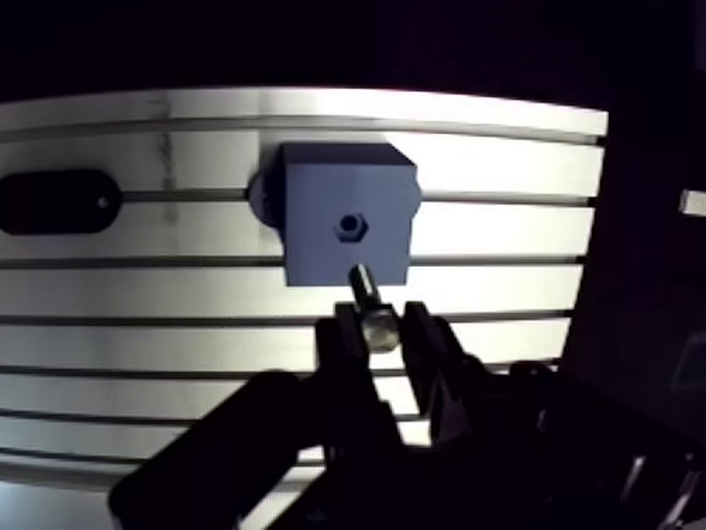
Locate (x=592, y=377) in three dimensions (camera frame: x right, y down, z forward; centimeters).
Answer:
(86.3, 39.1, 176.9)

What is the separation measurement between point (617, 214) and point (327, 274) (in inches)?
58.59

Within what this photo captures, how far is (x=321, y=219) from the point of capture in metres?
0.307

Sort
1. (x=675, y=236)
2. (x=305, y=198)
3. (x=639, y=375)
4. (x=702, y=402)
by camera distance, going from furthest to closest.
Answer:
(x=702, y=402) > (x=639, y=375) > (x=675, y=236) > (x=305, y=198)

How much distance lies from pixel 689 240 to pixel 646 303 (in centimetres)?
27.5

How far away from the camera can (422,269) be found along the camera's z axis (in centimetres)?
40.8

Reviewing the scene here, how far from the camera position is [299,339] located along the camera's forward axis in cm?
41.6

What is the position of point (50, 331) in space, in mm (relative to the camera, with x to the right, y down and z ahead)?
(-240, 54, 381)

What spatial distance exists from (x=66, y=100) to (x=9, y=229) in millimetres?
101

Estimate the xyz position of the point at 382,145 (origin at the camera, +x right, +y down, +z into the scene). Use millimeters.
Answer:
(20, -79, 353)

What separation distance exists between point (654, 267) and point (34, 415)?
1.807 meters

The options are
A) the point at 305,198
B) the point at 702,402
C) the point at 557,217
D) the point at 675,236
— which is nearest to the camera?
the point at 305,198

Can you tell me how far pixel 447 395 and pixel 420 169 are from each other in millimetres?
264

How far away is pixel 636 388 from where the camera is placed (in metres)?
1.846

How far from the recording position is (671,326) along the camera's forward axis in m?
1.764

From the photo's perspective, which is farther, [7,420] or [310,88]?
[7,420]

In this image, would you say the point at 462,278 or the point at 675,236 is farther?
the point at 675,236

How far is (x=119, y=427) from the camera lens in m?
0.427

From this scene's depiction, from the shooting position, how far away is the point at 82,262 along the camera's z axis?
1.207 ft

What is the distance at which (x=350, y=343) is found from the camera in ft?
0.492

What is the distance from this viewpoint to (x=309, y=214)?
304 millimetres

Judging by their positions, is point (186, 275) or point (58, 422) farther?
point (58, 422)

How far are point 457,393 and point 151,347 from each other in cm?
33.2
